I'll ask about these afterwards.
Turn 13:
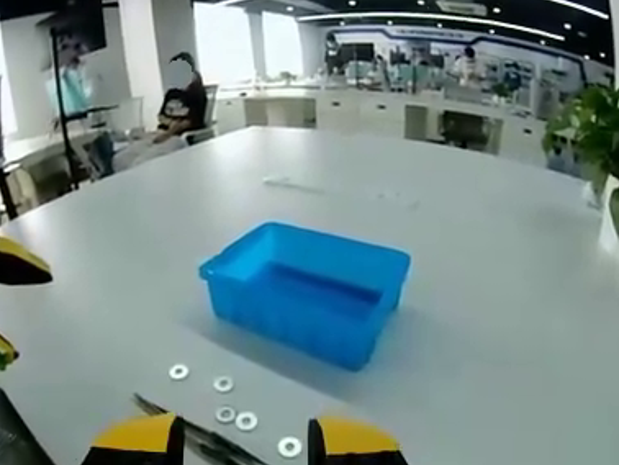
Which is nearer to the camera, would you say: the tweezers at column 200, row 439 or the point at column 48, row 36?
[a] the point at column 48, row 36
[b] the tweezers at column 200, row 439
b
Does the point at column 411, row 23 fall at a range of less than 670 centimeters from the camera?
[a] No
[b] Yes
b
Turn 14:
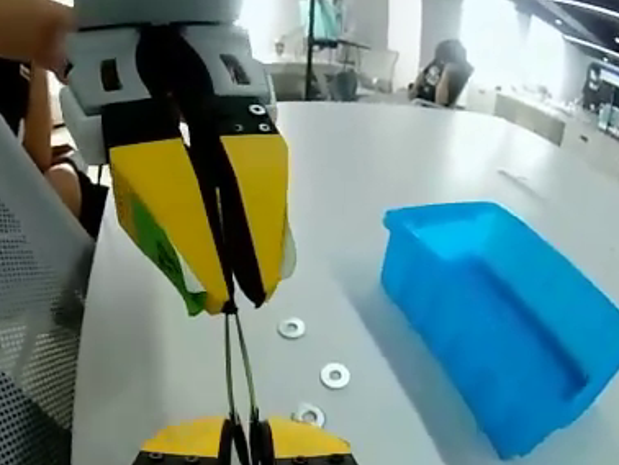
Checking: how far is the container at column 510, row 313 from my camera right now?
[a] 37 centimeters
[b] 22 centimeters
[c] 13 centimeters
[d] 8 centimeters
b
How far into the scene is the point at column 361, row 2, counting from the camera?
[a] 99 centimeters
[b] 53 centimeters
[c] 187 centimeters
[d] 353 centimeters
d
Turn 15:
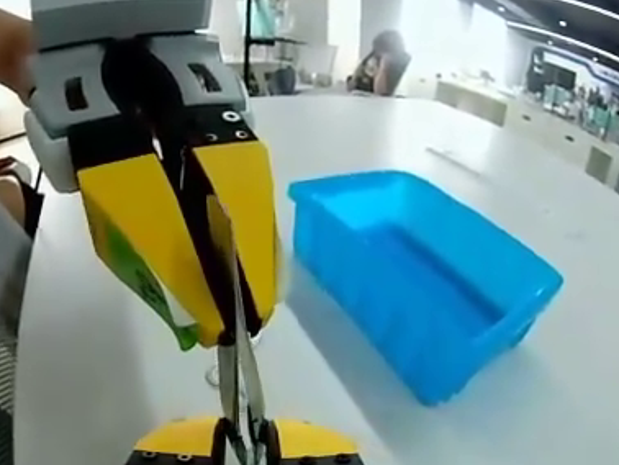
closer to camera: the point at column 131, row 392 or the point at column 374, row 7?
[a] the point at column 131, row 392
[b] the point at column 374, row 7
a
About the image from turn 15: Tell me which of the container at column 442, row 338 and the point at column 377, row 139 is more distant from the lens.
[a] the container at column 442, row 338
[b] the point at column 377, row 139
b
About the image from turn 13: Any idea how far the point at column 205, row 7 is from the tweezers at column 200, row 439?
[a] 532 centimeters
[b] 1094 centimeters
a
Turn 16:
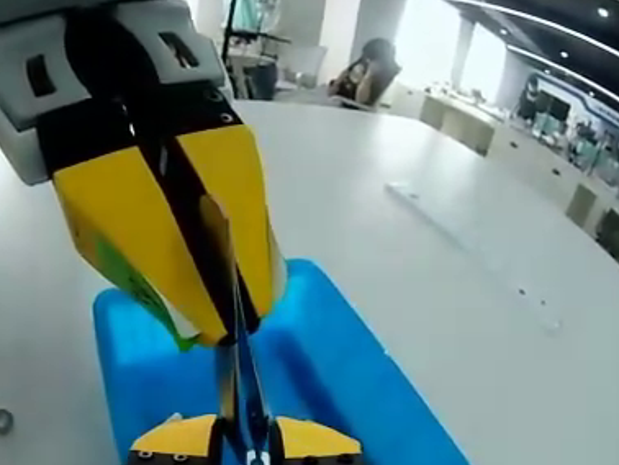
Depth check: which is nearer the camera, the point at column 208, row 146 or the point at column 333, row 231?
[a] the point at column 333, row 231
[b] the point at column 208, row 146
b
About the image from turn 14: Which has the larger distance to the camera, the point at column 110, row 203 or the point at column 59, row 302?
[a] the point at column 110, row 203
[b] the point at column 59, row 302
a
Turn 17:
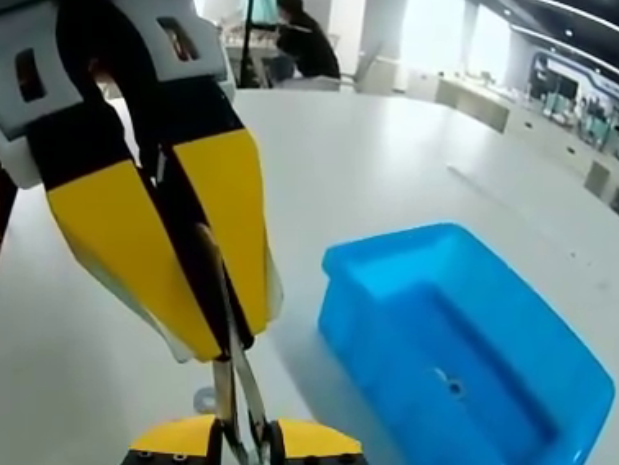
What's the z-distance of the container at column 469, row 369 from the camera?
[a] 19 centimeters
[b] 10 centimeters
a
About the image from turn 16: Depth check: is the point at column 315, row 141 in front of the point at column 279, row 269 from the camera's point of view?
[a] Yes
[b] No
b
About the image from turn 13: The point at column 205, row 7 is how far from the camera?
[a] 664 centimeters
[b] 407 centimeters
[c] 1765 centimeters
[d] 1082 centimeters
b
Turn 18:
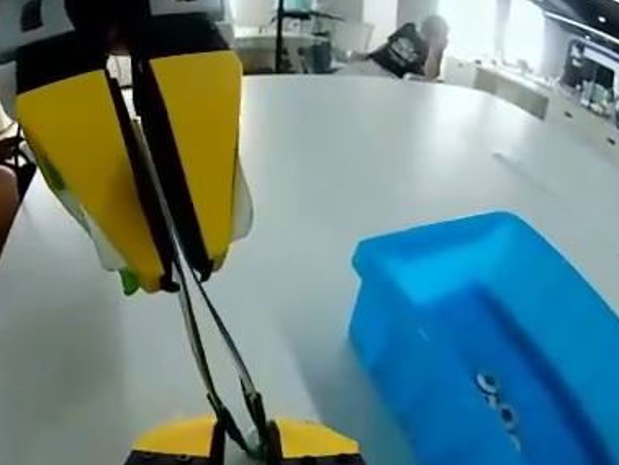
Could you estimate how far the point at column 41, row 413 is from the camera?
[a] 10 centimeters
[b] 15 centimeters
a
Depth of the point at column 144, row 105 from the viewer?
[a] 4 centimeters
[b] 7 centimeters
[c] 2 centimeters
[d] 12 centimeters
b
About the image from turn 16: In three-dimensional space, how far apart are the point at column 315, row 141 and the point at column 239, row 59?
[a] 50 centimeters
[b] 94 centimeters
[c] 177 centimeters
c
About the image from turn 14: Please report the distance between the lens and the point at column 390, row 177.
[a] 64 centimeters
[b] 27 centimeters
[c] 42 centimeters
c
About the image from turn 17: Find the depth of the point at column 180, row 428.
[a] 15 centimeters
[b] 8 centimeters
b
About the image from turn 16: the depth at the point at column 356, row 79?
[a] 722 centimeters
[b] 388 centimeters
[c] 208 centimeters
c
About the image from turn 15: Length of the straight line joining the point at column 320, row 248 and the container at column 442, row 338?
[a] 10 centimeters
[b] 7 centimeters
a
